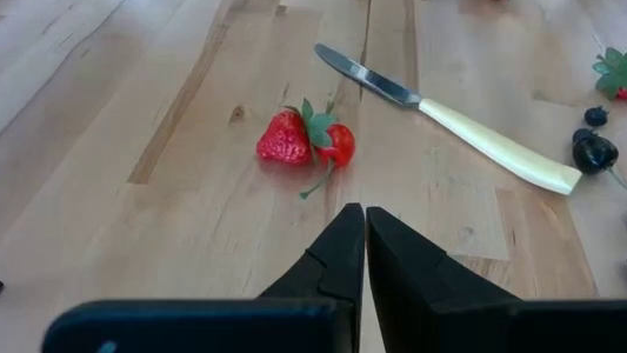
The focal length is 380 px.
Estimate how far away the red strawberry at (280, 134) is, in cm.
22.0
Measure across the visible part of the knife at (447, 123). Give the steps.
Physical span ≈ 18.5 cm
Edge pixels: (332, 67), (574, 186)
Span in the image = sqrt((574 - 332)^2 + (186 - 67)^2) = 270 px
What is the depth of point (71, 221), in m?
0.201
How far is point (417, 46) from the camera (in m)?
0.333
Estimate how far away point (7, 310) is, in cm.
17.0
